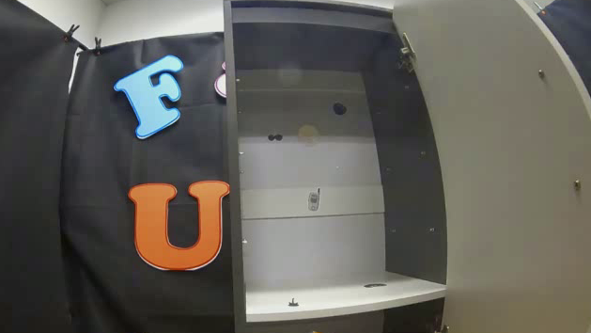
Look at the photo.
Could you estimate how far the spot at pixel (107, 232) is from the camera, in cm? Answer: Roughly 73.0 centimeters.
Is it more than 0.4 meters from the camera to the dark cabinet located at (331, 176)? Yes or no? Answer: Yes.
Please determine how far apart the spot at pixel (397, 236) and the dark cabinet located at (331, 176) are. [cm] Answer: Roughly 22.0 centimeters.
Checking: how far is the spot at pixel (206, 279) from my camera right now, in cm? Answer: Roughly 72.4 centimeters.
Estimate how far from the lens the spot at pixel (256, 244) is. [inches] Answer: Roughly 25.0 inches.
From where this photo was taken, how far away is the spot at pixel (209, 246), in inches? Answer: Roughly 29.5 inches.
